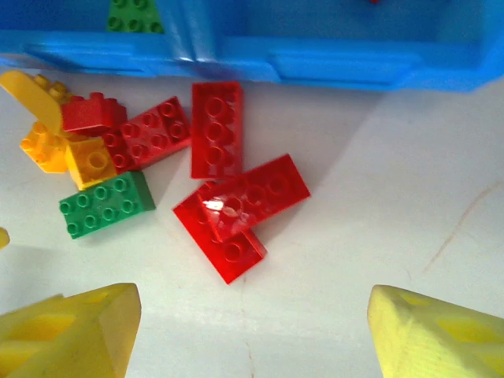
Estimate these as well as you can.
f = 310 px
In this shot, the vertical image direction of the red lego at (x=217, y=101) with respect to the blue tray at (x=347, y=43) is down.
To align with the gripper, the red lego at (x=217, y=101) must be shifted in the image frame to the right.
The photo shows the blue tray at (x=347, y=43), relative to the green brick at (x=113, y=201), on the right.
